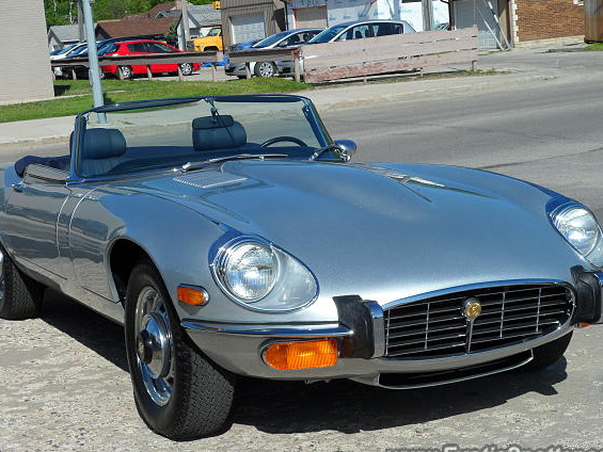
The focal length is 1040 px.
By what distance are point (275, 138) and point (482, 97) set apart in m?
16.7

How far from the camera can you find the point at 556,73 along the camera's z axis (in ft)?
86.7

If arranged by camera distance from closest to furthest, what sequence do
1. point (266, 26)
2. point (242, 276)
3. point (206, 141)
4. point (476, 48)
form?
point (242, 276) → point (206, 141) → point (476, 48) → point (266, 26)

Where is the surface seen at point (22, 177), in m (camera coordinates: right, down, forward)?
(-1.61, -0.28, 5.98)

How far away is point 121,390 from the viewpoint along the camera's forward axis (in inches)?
192

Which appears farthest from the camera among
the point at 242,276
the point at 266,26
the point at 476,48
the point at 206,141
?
the point at 266,26

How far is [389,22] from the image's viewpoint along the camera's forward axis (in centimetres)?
3103

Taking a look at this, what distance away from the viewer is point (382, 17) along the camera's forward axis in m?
50.3

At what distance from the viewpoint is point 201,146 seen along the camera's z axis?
5595 mm

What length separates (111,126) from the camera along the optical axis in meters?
5.57

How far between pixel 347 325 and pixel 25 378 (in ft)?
7.03

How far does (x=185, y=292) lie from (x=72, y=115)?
63.0 ft

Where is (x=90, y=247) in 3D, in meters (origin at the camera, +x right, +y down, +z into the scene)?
(-0.96, 0.10, 4.73)

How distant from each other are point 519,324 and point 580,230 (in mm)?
728

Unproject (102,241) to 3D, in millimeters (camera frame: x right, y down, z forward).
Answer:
(-871, 68, 4555)

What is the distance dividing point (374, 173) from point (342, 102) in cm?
1712

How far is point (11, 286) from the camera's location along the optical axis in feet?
20.4

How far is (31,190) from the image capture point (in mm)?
5689

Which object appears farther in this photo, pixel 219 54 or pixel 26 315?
pixel 219 54

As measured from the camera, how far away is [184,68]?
37395mm

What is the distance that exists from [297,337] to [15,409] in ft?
5.40

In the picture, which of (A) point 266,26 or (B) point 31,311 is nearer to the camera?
(B) point 31,311

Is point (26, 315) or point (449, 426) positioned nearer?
point (449, 426)
